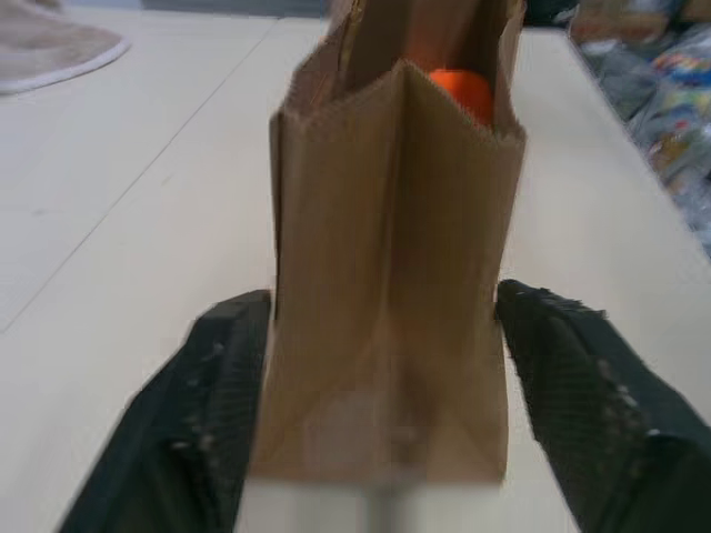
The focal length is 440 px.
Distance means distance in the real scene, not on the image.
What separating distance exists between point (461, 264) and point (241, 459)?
65mm

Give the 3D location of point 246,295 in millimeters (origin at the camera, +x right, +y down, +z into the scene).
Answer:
(-23, 6, 88)

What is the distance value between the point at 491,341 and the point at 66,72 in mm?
548

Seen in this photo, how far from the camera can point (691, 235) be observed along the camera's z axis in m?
0.290

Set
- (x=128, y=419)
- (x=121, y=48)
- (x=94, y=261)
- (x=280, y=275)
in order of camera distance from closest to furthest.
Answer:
(x=128, y=419) < (x=280, y=275) < (x=94, y=261) < (x=121, y=48)

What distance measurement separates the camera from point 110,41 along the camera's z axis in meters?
0.534

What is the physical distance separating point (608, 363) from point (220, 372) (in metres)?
0.059

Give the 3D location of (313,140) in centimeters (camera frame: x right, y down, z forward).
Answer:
(-0.9, -2.5, 8.5)

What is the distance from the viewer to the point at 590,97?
1.499 feet

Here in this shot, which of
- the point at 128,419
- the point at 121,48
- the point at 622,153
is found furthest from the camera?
the point at 121,48

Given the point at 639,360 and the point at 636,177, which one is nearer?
the point at 639,360

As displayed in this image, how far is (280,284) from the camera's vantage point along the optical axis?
9.9 centimetres

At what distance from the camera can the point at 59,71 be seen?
0.463 meters

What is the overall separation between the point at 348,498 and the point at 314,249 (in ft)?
0.313

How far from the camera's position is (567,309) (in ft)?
0.255

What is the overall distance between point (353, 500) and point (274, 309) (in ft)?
0.281

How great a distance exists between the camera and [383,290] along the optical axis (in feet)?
0.472

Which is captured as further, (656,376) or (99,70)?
(99,70)

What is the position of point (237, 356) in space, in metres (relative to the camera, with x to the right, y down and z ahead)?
(-0.021, 0.015, 0.073)

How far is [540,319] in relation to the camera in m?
0.081

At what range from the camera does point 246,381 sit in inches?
2.91

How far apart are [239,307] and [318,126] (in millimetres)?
38
